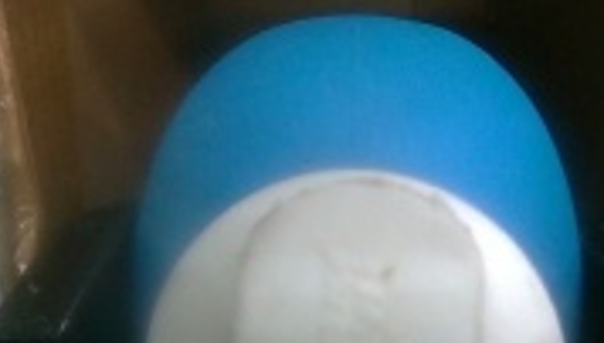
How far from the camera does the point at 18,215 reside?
0.254 feet

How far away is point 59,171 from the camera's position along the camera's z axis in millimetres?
86

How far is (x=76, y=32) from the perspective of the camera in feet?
0.385

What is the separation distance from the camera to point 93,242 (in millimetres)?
86

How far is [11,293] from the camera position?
2.92 inches

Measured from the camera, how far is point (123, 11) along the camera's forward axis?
0.135 meters

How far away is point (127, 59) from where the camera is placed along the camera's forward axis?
0.139 m

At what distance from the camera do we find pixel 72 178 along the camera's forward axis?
91 millimetres

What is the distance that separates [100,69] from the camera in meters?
0.127
